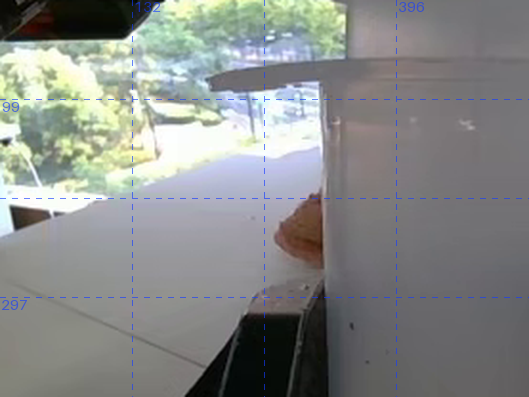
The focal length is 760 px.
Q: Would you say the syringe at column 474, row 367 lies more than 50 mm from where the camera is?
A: yes
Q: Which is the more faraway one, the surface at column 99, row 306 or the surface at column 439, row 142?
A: the surface at column 99, row 306
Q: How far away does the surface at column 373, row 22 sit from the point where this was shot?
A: 80 mm
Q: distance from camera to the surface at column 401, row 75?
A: 74 mm
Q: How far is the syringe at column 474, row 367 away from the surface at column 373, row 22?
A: 38 mm
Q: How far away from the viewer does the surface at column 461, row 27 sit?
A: 76 mm
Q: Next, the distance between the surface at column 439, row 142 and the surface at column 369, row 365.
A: 27 mm
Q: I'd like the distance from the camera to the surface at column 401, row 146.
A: 76 mm
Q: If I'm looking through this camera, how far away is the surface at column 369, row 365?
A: 83 mm
